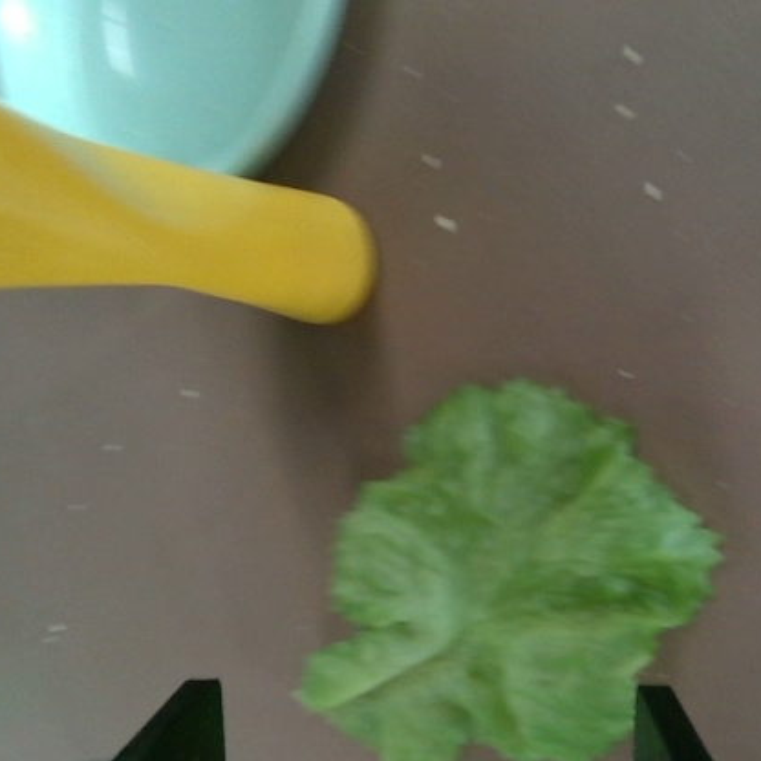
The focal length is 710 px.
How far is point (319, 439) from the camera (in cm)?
27.5
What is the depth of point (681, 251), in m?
0.207
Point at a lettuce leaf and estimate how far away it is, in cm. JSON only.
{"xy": [516, 571], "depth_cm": 22.8}
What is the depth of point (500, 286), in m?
0.235
